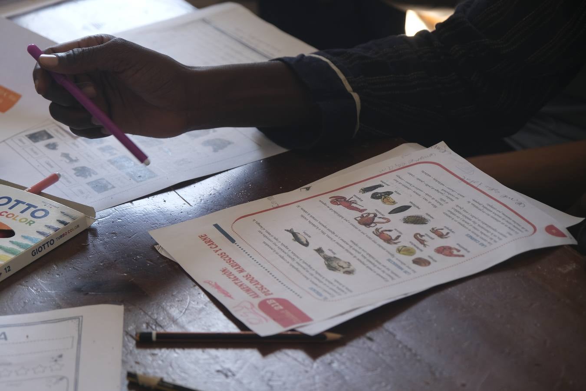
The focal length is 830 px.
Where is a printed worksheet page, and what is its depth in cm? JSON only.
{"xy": [356, 241], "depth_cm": 66.1}
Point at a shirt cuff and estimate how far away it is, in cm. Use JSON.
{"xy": [327, 104], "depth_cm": 79.0}
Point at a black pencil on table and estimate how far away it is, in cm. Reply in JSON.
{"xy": [232, 336], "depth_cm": 58.4}
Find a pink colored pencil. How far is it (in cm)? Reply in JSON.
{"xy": [93, 109], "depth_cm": 70.8}
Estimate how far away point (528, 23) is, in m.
0.802
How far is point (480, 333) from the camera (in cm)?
59.1
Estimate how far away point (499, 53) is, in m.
0.806
